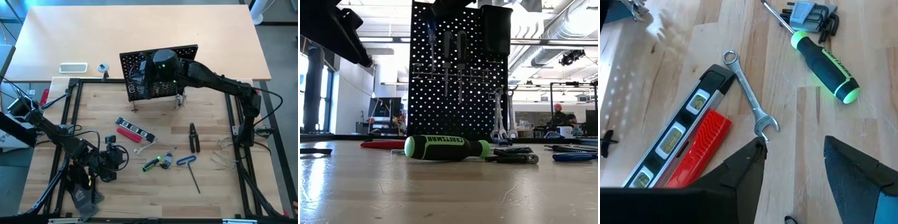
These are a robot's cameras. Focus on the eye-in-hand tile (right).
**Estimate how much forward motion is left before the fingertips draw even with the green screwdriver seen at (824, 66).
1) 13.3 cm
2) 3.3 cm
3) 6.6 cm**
1

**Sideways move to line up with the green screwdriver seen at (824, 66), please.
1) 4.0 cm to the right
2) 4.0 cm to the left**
1

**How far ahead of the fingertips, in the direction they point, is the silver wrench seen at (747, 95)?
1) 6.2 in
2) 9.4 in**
1

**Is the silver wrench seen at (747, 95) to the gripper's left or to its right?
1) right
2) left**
2

